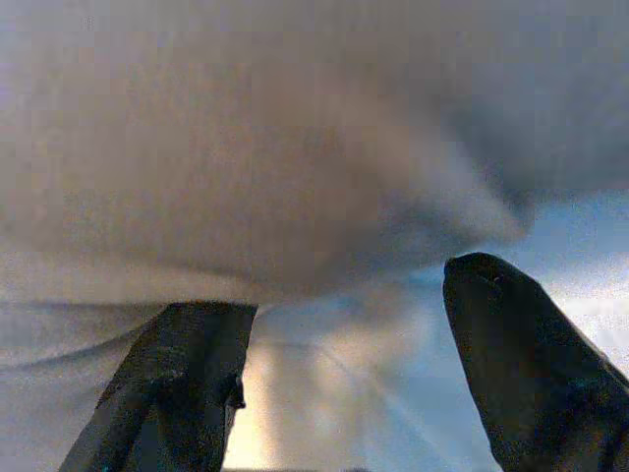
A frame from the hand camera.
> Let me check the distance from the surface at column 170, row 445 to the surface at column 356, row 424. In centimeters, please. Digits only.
9.7
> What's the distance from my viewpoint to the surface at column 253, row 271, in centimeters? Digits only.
7.1
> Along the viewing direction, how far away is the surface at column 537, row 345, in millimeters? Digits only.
66
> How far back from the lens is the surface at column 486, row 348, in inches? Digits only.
3.1
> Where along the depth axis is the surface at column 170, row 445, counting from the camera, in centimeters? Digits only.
6.2
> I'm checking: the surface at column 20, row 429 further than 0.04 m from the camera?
yes
